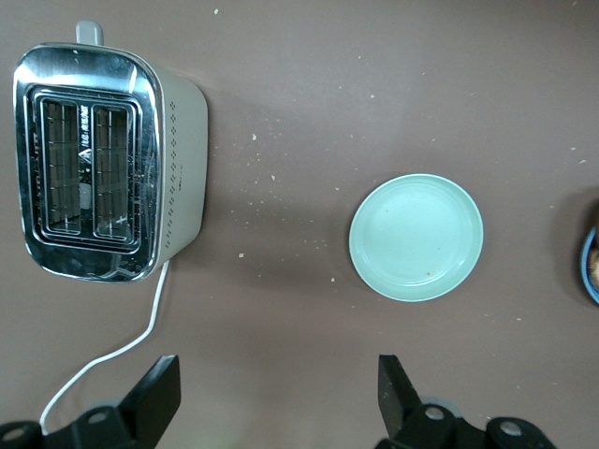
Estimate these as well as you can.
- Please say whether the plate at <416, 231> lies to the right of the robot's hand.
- yes
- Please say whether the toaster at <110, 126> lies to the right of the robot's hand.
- no
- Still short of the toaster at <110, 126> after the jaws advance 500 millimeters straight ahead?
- no
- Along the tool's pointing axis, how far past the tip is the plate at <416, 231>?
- 395 millimeters
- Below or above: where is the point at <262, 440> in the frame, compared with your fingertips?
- below
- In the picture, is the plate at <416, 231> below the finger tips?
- no
